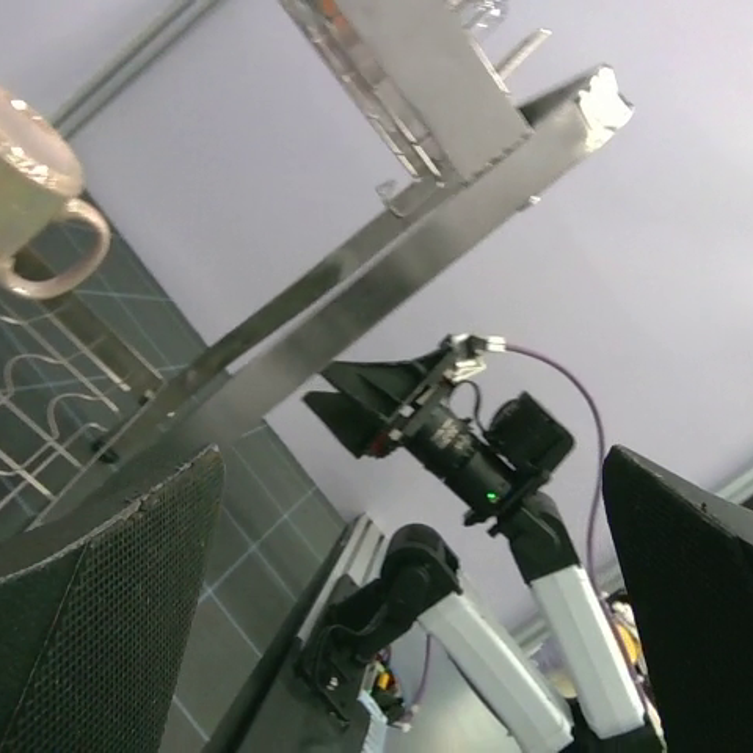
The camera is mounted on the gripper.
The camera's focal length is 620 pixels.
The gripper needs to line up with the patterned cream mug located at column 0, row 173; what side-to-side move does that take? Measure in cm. 23.5 cm left
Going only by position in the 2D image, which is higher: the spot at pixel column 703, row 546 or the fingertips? the fingertips
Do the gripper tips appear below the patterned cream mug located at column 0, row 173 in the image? yes
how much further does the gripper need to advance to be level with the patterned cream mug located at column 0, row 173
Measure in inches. 9.1 in
